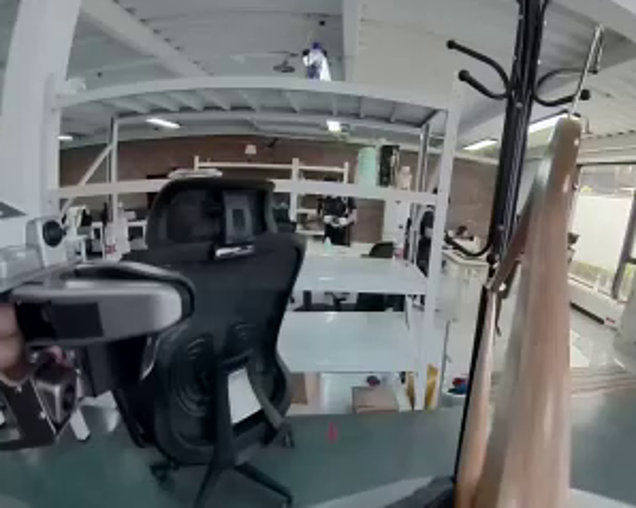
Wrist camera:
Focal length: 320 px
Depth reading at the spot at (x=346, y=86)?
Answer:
1.46 m
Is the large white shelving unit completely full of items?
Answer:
No, it's mostly empty
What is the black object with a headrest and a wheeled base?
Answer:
An office chair
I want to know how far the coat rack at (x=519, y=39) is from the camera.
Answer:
0.53 m
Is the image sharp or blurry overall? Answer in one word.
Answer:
Blurry
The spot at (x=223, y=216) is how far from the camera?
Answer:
0.81 m
